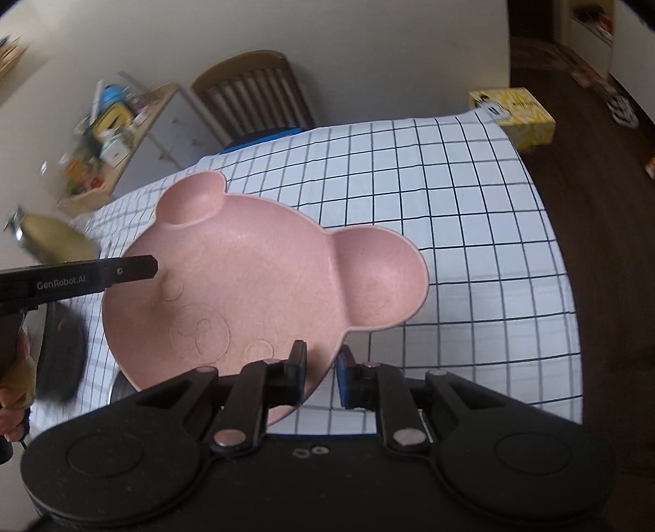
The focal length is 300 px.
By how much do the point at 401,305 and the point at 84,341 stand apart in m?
0.699

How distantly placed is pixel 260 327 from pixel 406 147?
40.0 centimetres

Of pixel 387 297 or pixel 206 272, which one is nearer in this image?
pixel 387 297

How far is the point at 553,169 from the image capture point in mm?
1078

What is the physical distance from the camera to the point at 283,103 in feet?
3.409

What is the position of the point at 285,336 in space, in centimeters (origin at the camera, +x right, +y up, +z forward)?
(-2.1, -3.3, 17.0)

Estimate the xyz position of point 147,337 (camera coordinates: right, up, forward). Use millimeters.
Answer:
(-111, -37, 169)

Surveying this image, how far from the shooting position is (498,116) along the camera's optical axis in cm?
83.9

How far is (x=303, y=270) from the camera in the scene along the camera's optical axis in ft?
0.575

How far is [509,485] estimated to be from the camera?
1.46 inches

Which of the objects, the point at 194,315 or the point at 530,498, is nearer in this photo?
the point at 530,498

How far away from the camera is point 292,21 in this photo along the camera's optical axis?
30.30 inches

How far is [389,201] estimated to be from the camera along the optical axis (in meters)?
0.412

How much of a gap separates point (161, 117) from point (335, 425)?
3.923 ft

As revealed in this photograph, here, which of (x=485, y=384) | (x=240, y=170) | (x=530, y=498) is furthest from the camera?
(x=240, y=170)

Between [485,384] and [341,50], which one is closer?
[485,384]

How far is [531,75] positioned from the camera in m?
1.414

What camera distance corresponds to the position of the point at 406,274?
6.13 inches

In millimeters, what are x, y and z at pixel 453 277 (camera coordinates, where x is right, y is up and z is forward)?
(155, 1, 336)

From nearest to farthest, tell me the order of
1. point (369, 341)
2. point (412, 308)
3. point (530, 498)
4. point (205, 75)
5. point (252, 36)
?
point (530, 498) < point (412, 308) < point (369, 341) < point (252, 36) < point (205, 75)

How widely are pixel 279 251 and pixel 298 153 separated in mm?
403

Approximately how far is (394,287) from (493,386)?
21.2cm

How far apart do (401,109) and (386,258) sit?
1191mm
